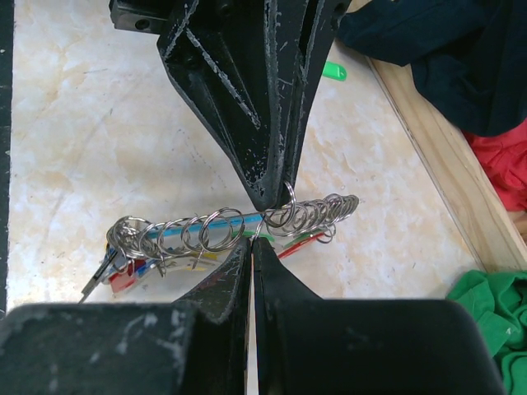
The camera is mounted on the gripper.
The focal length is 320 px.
**Question:** Moving sideways, through which edge could the green cloth at (492, 296) leave the frame only after the longer trip: right or left?
A) left B) right
**Answer:** A

**Question:** For a grab at the centre of this view, which way should the robot correct to get the green cloth at (492, 296), right or left?
A) left B) right
**Answer:** B

**Question:** If the gripper swept sideways toward the green-tagged key at (333, 70), which of its sides, right or left, would the gripper reach first, as seen from the camera?
A) right B) left
**Answer:** B

